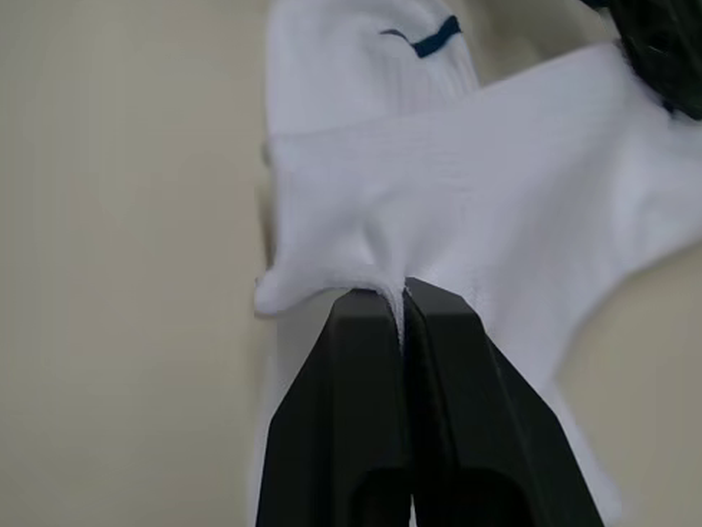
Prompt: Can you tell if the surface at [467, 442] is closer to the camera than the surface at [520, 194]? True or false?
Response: True.

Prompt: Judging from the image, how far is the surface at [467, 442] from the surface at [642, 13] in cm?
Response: 19.7

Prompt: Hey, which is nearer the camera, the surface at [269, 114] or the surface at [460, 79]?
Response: surface at [269, 114]

